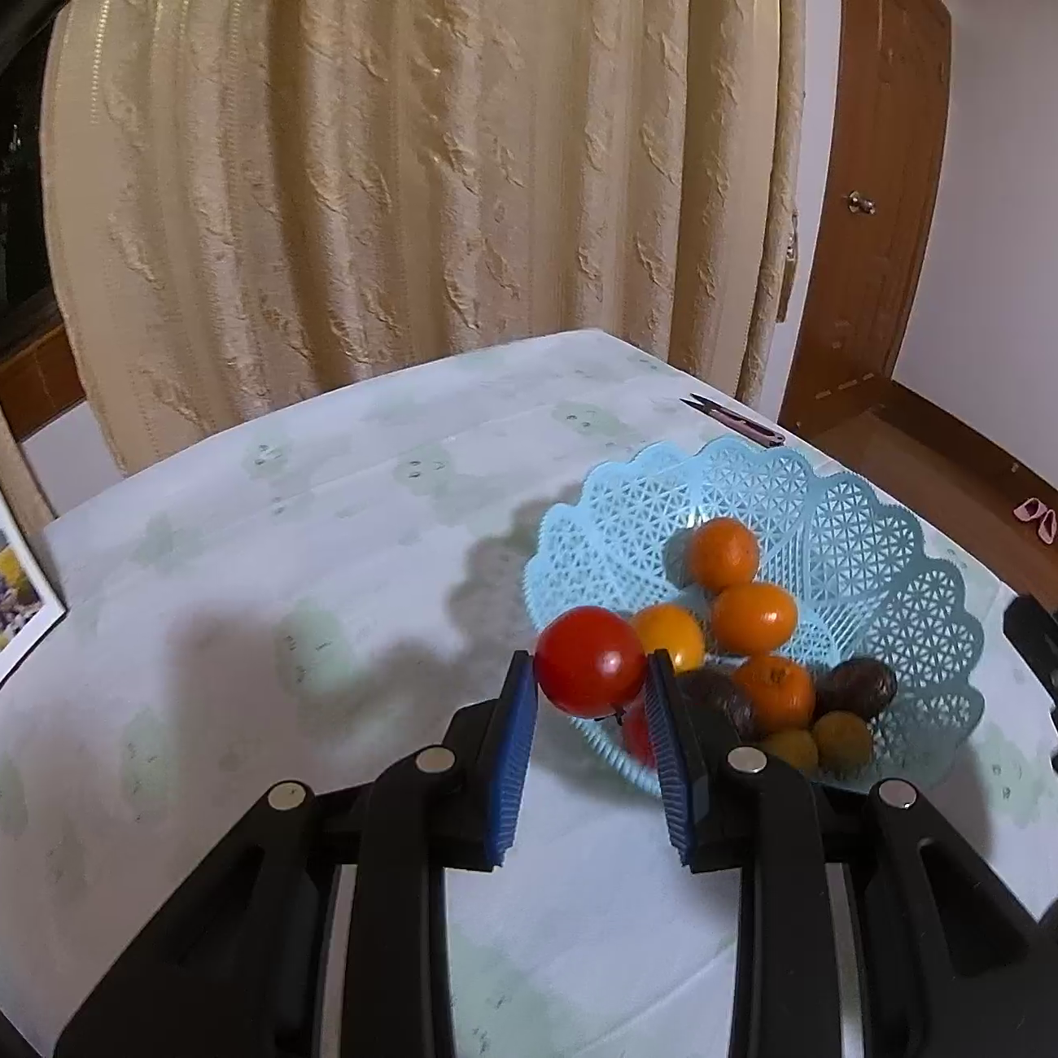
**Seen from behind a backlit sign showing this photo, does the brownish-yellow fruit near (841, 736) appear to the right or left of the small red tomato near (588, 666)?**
Left.

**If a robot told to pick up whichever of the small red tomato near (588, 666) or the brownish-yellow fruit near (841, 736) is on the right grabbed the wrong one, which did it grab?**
The small red tomato.

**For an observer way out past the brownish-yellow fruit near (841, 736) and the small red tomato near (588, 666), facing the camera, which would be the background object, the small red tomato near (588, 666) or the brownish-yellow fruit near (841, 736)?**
The small red tomato.

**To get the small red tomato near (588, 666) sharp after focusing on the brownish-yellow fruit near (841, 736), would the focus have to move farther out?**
No.

